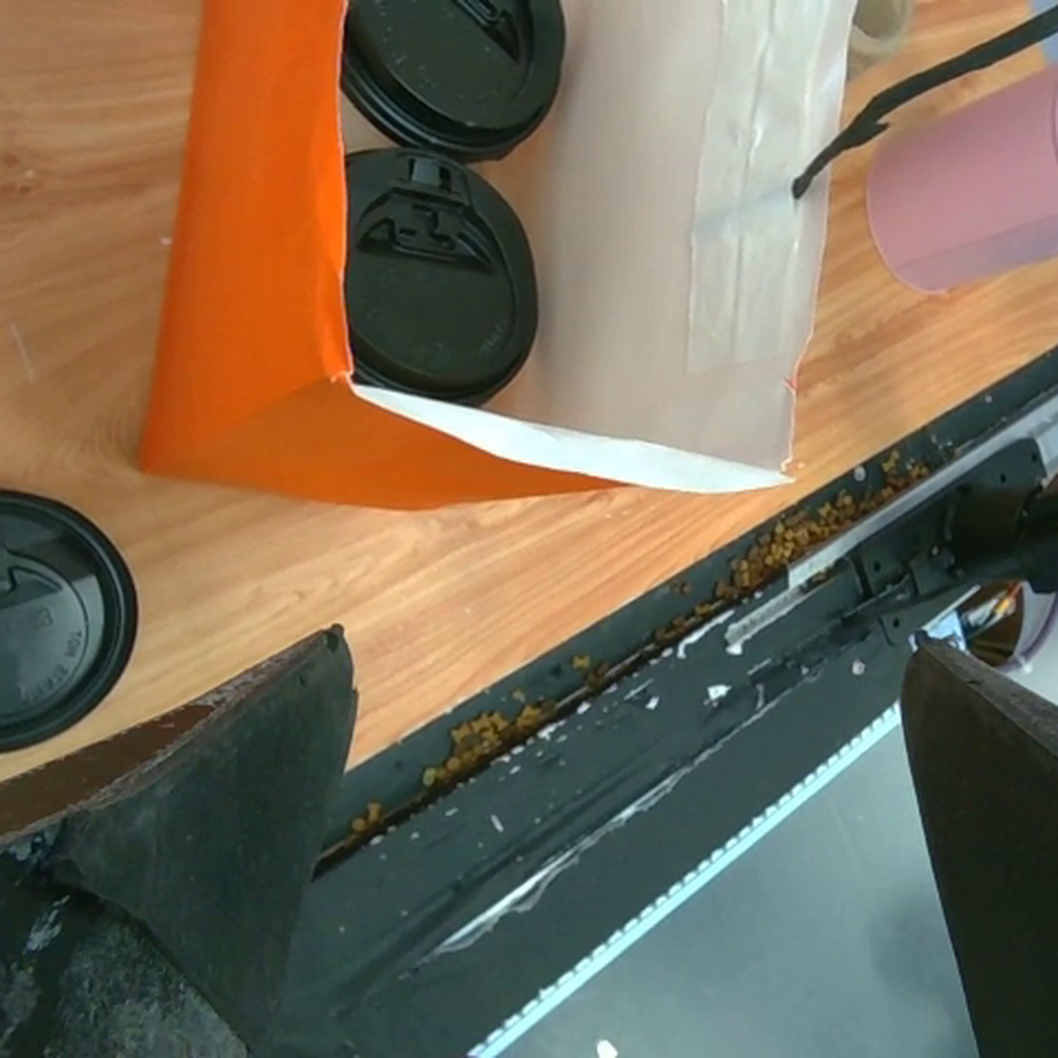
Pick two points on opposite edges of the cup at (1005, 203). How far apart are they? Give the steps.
Actual size ≈ 9.6 cm
Opposite edges: (977, 103), (1022, 264)
Size in the image = √((1022 - 977)² + (264 - 103)²) = 167 px
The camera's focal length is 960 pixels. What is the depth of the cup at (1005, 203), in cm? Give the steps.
Distance from the camera = focal length · actual size / size in the image = 960 · 9.6 / 167 = 55.2 cm
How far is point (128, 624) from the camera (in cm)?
35.6
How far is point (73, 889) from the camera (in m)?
0.073
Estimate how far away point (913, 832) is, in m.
0.624
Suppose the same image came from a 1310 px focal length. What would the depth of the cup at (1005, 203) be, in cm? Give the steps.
Distance from the camera = focal length · actual size / size in the image = 1310 · 9.6 / 167 = 75.3 cm
